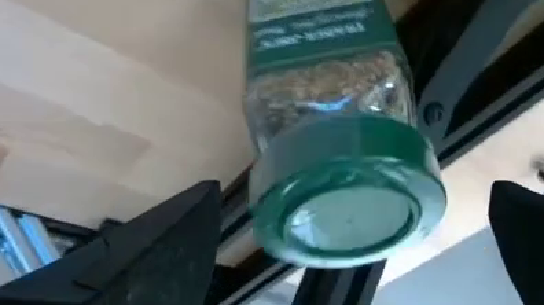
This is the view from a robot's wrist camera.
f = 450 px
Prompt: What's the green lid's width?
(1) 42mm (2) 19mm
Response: 1

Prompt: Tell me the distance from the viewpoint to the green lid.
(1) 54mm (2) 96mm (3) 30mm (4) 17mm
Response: 2

